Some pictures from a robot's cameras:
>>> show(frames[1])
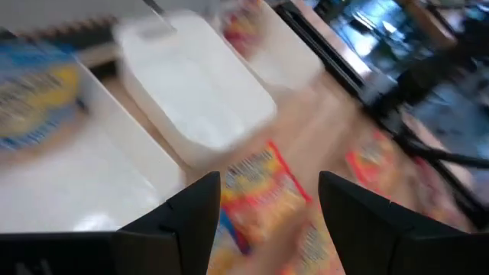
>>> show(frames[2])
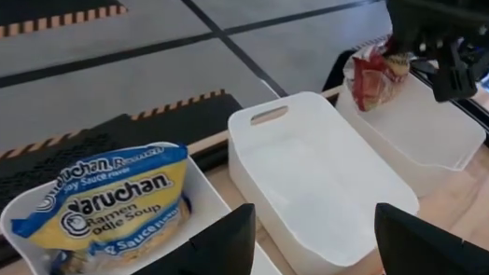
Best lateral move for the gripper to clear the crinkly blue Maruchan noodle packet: right.
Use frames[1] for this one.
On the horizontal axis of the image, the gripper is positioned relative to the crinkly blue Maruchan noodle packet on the right.
